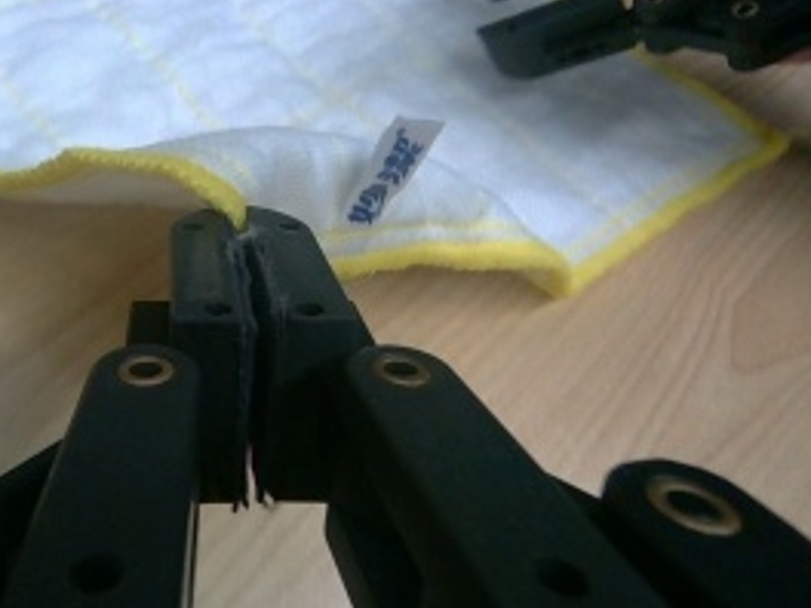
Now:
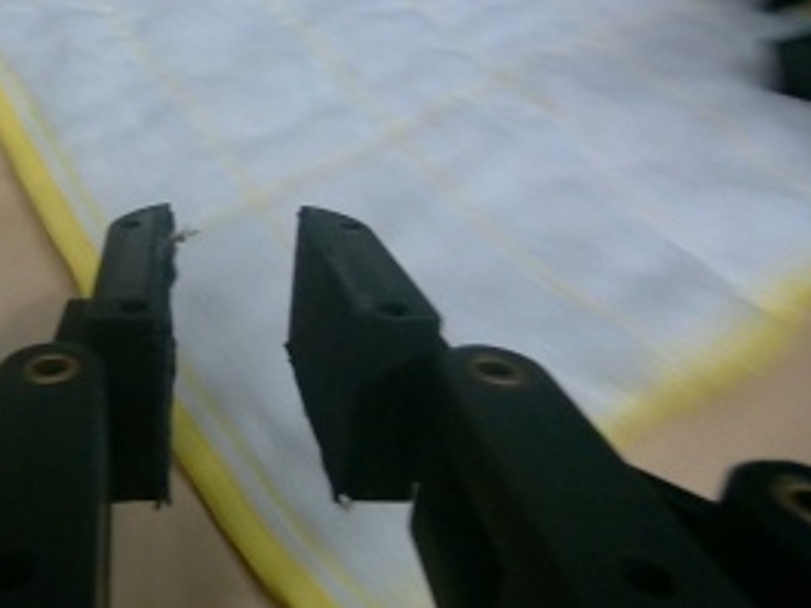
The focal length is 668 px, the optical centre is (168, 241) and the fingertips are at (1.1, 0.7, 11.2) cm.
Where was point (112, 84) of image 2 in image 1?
out of view
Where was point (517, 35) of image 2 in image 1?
[354, 60]
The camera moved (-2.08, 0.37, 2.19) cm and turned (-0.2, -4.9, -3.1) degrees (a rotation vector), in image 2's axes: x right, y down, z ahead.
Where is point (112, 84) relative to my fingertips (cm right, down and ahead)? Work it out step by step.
Same point in image 1: out of view, so can't triangulate
Depth by eye ≈ 18.0 cm
Right of the camera = (x - centre x) · depth / focal length = (112 - 168) · 18.0 / 668 = -1.5 cm
Down from the camera = (y - centre y) · depth / focal length = (84 - 241) · 18.0 / 668 = -4.2 cm
From the fingertips = (right, down, depth) - fingertips = (-1.5, -4.2, 18.0) - (1.1, 0.7, 11.2) = (-2.6, -4.9, 6.8) cm
Between the fingers? no
